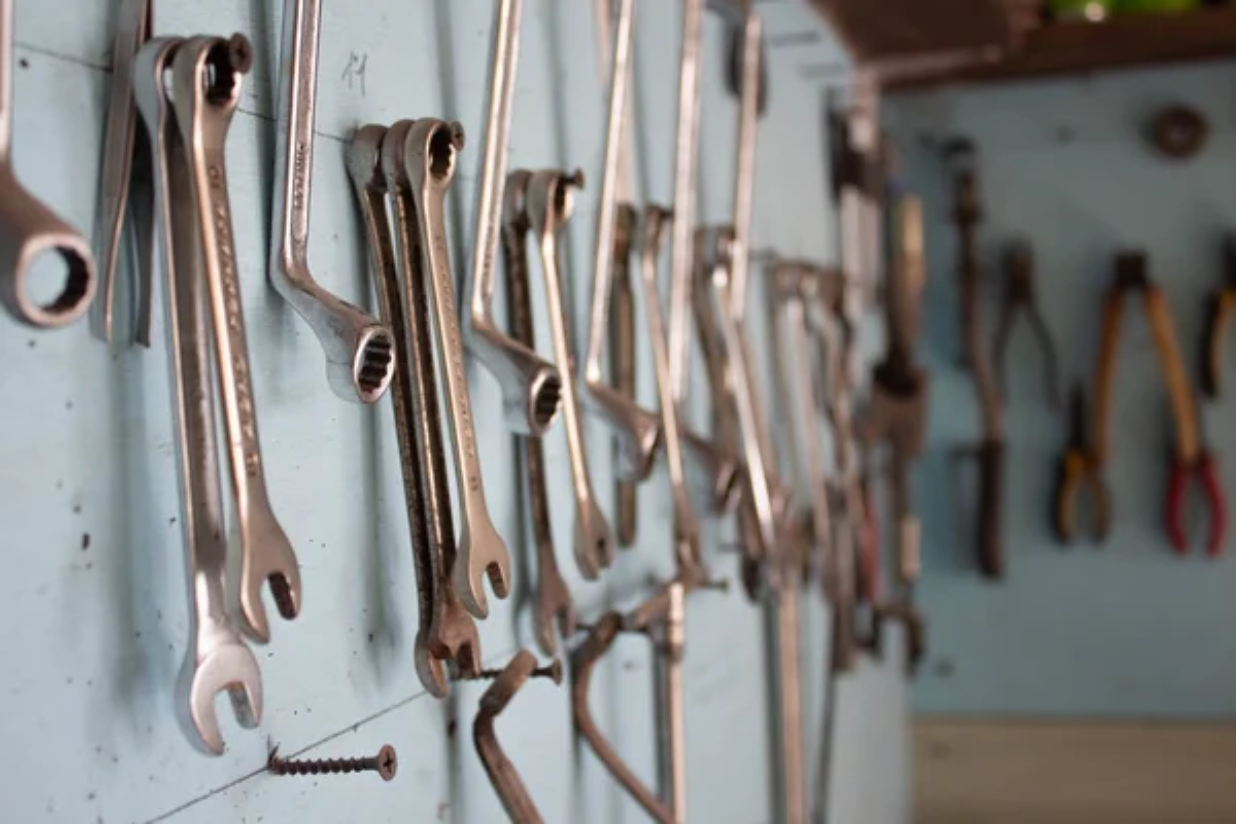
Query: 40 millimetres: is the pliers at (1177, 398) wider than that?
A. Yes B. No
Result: A.
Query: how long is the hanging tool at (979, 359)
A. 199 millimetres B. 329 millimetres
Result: B.
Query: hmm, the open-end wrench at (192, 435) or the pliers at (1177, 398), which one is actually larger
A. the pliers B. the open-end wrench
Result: A.
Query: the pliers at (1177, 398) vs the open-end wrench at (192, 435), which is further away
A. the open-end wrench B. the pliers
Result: B.
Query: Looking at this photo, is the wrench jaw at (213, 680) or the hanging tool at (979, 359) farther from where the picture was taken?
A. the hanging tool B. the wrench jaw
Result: A.
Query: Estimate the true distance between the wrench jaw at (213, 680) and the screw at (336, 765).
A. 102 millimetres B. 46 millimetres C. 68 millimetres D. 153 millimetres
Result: C.
